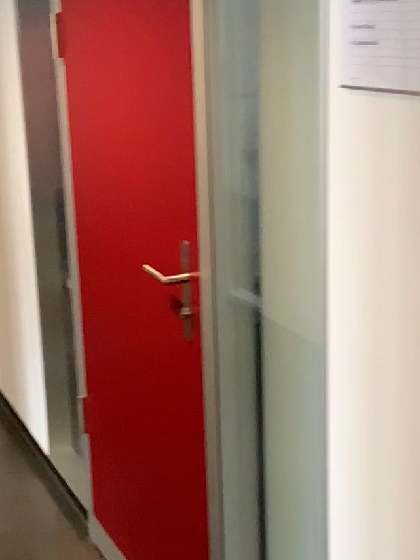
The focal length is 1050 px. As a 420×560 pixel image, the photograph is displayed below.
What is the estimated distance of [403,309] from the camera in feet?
4.99

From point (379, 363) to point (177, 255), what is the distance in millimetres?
802

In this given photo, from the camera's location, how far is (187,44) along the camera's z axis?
83.3 inches

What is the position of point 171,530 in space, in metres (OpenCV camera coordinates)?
(-0.09, 0.63, 2.63)

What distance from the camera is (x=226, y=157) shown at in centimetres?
205

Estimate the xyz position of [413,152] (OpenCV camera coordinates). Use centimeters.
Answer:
(28, -18, 145)

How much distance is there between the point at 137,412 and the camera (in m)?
2.73

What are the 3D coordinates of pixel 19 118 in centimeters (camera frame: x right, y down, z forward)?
(-68, -58, 372)

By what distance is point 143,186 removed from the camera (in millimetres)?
2483

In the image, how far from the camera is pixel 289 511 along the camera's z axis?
7.19 feet

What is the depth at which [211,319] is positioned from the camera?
2.16m

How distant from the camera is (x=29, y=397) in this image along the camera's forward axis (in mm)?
3988

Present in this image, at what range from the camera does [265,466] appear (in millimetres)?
2228
